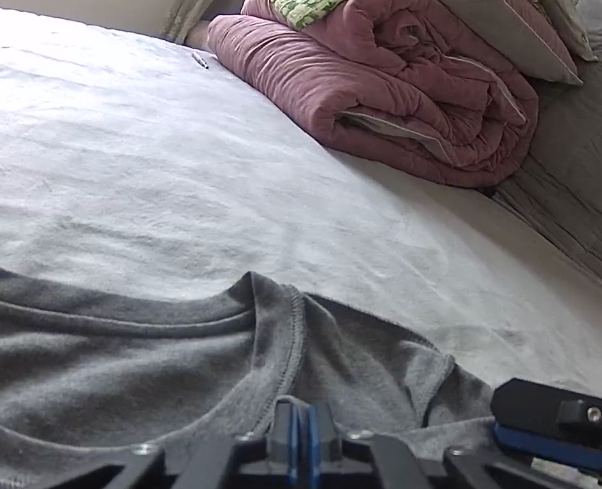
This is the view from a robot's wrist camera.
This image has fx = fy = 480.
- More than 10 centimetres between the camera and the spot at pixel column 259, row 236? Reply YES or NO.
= YES.
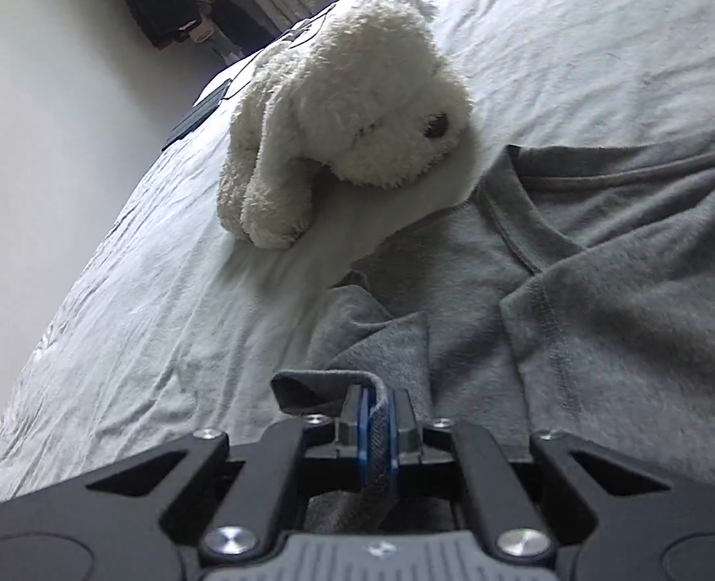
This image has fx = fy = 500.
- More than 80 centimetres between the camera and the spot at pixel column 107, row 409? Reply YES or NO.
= NO.
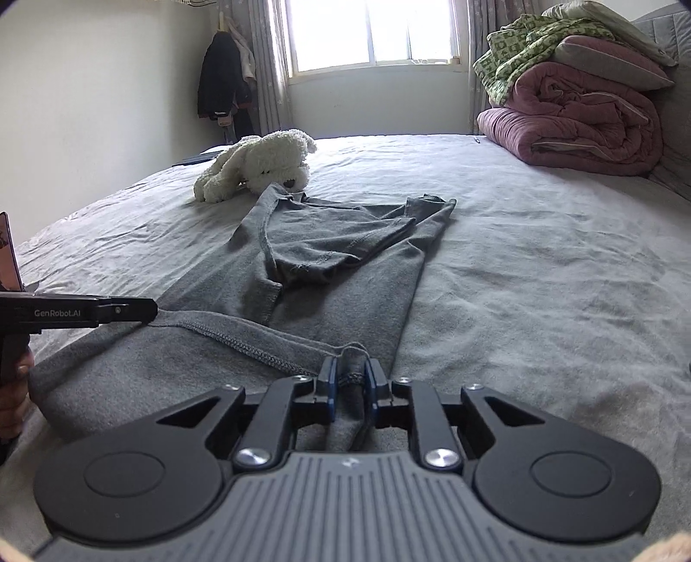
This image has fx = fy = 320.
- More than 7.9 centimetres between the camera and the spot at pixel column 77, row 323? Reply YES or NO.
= YES.
